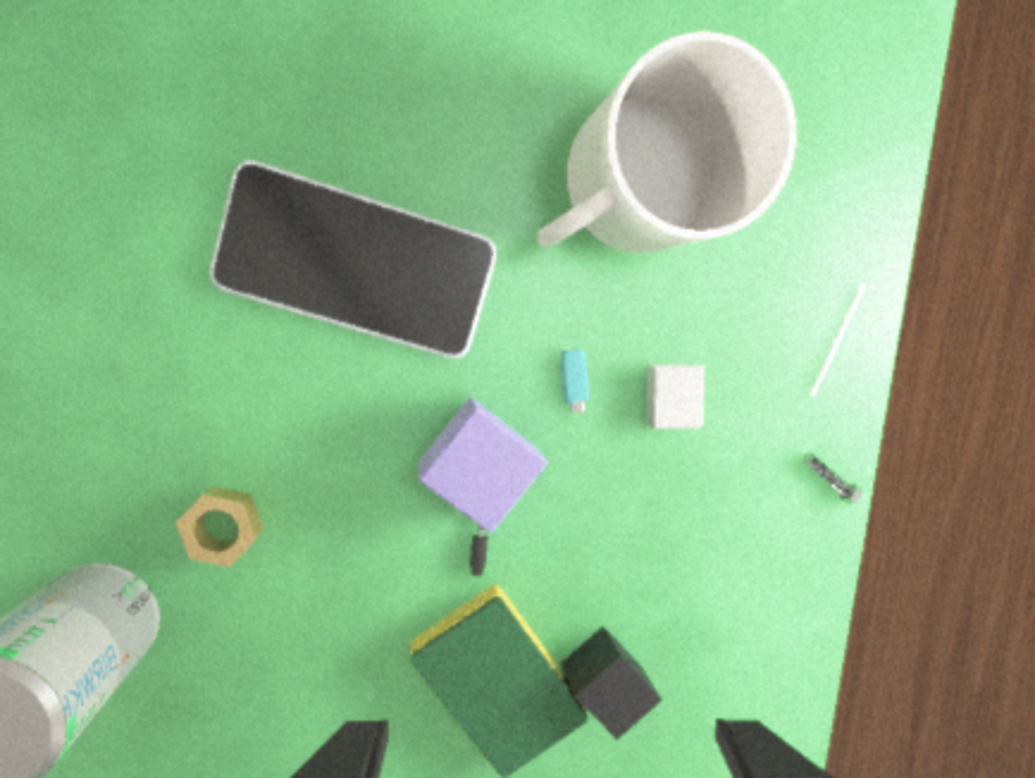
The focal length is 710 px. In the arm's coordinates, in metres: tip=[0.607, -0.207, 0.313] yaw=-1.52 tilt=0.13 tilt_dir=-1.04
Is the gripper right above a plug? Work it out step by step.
Plug: pixel (478, 552)
Going straight down, the gripper lands at: (469, 466)
Error right in the picture: about 0.007 m
Error up in the picture: about -0.062 m
Picture right, in the arm's axes = (cos(yaw), sin(yaw)) = (cos(-1.52), sin(-1.52)) = (0.051, -0.999)
Picture up, in the arm's axes = (-sin(yaw), cos(yaw)) = (0.999, 0.051)
Move = error right * picture right + error up * picture up = 0.007 * (0.051, -0.999) + (-0.062) * (0.999, 0.051) = (-0.062, -0.010) m
New position = tip + move = (0.607, -0.207) + (-0.062, -0.010) = (0.545, -0.217) m
Length of the move = sqrt((-0.062)^2 + (-0.010)^2) = 0.063 m
Lined up (within 0.02 m)? 0.063 >= 0.02, so no
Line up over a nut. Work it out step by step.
Nut: pixel (206, 540)
Going straight down, the gripper lands at: (469, 466)
Error right in the picture: about -0.152 m
Error up in the picture: about -0.047 m
Picture right, in the arm's axes = (cos(yaw), sin(yaw)) = (cos(-1.52), sin(-1.52)) = (0.051, -0.999)
Picture up, in the arm's axes = (-sin(yaw), cos(yaw)) = (0.999, 0.051)
Move = error right * picture right + error up * picture up = -0.152 * (0.051, -0.999) + (-0.047) * (0.999, 0.051) = (-0.055, 0.149) m
New position = tip + move = (0.607, -0.207) + (-0.055, 0.149) = (0.552, -0.058) m
Length of the move = sqrt((-0.055)^2 + 0.149^2) = 0.159 m
Lined up before the move (within 0.02 m)? 0.159 >= 0.02, so no
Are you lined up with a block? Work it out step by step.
Block: pixel (480, 466)
Going straight down, the gripper lands at: (469, 466)
Error right in the picture: about 0.005 m
Error up in the picture: about 0.000 m
Picture right, in the arm's axes = (cos(yaw), sin(yaw)) = (cos(-1.52), sin(-1.52)) = (0.051, -0.999)
Picture up, in the arm's axes = (-sin(yaw), cos(yaw)) = (0.999, 0.051)
Move = error right * picture right + error up * picture up = 0.005 * (0.051, -0.999) + 0.000 * (0.999, 0.051) = (0.000, -0.005) m
New position = tip + move = (0.607, -0.207) + (0.000, -0.005) = (0.607, -0.212) m
Length of the move = sqrt(0.000^2 + (-0.005)^2) = 0.005 m
Lined up (within 0.02 m)? 0.005 < 0.02, so yes
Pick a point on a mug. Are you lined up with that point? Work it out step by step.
Mug: pixel (680, 149)
Going straight down, the gripper lands at: (469, 466)
Error right in the picture: about 0.128 m
Error up in the picture: about 0.175 m
Picture right, in the arm's axes = (cos(yaw), sin(yaw)) = (cos(-1.52), sin(-1.52)) = (0.051, -0.999)
Picture up, in the arm's axes = (-sin(yaw), cos(yaw)) = (0.999, 0.051)
Move = error right * picture right + error up * picture up = 0.128 * (0.051, -0.999) + 0.175 * (0.999, 0.051) = (0.181, -0.119) m
New position = tip + move = (0.607, -0.207) + (0.181, -0.119) = (0.788, -0.326) m
Length of the move = sqrt(0.181^2 + (-0.119)^2) = 0.217 m
Lined up (within 0.02 m)? 0.217 >= 0.02, so no
